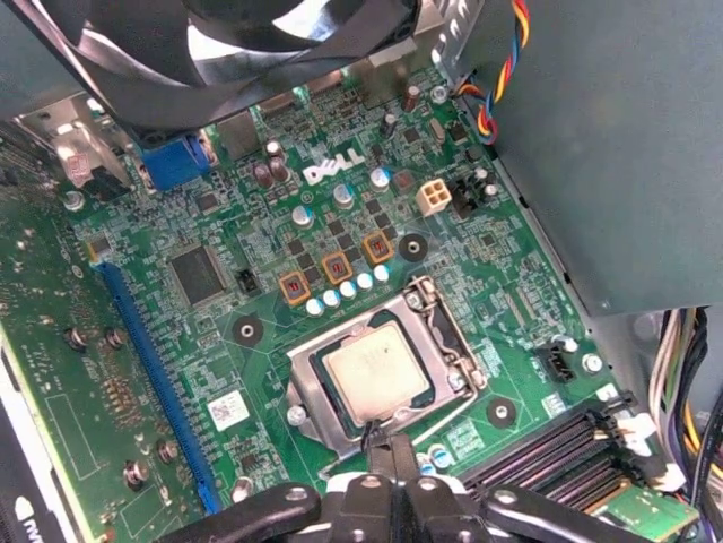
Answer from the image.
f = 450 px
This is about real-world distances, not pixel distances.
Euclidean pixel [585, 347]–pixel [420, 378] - 7.4 centimetres
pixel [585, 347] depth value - 18.9 centimetres
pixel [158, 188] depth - 18.2 centimetres
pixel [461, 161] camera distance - 19.7 centimetres
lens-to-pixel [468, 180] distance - 19.0 centimetres
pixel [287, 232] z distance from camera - 18.7 centimetres
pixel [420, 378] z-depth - 17.5 centimetres
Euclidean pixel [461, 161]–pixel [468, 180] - 1.2 centimetres
